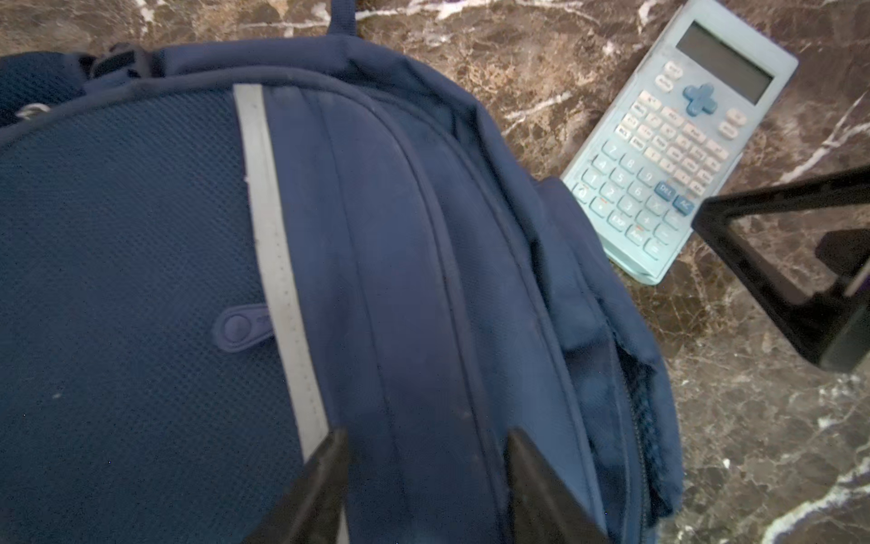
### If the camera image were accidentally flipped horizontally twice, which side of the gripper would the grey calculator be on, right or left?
right

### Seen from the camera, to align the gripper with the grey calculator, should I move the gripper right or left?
right

